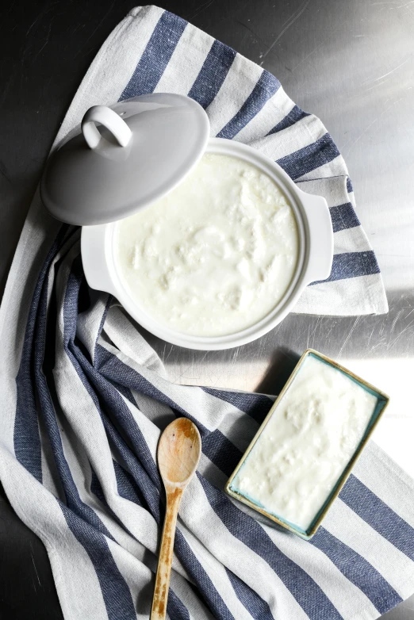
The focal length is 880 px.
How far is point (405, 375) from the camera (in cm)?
98.7
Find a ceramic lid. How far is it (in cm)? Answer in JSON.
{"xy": [124, 158], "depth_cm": 81.5}
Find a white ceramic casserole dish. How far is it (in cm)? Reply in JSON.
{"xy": [300, 281], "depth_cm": 89.8}
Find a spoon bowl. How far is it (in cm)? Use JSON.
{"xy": [178, 452], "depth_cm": 93.9}
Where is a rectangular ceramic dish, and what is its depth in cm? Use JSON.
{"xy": [347, 468], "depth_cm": 91.2}
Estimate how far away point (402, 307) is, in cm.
99.1
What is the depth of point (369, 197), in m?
1.002
